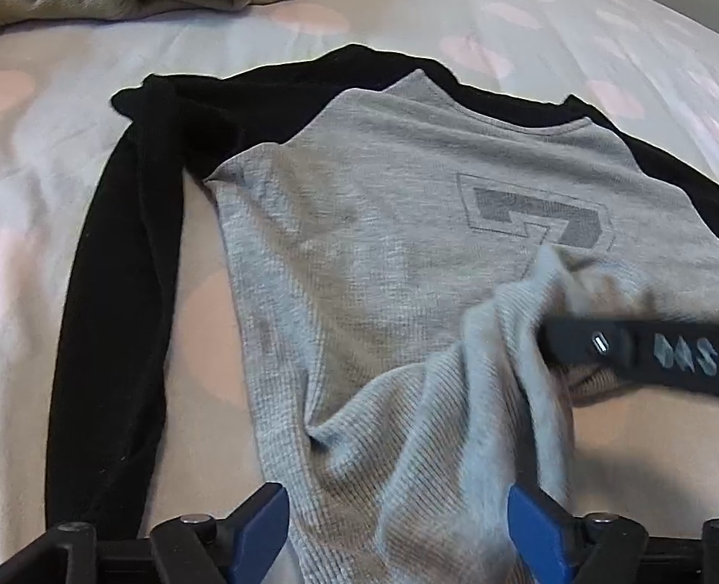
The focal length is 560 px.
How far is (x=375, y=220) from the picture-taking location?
0.290m

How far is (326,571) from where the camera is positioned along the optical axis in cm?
16.2

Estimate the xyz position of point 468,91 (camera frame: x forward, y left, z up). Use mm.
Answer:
(388, -77, 150)

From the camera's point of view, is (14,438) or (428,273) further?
(428,273)

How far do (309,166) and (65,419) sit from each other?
185mm

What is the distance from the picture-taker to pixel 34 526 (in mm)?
163

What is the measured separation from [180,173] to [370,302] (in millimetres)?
119

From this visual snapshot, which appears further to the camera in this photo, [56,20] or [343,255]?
[56,20]

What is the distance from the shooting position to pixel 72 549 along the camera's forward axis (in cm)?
7.8

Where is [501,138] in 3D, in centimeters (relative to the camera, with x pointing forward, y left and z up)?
(36.9, -9.7, 10.9)

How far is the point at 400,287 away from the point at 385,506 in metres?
0.116

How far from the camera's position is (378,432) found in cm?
19.4

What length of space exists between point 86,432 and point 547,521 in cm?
16.2

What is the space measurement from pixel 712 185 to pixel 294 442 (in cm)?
43.0

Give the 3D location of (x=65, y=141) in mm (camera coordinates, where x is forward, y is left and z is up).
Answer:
(299, 180, 96)

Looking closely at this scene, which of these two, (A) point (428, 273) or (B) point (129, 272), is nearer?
(B) point (129, 272)

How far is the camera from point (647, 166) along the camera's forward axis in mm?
399

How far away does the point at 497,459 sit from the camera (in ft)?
0.565

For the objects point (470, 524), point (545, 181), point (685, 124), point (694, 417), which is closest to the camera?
point (470, 524)

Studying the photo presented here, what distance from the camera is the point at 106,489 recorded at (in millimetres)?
166

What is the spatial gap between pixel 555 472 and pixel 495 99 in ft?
1.022

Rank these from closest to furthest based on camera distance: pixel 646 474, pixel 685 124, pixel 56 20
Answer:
pixel 646 474
pixel 56 20
pixel 685 124

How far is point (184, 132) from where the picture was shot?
0.280 metres
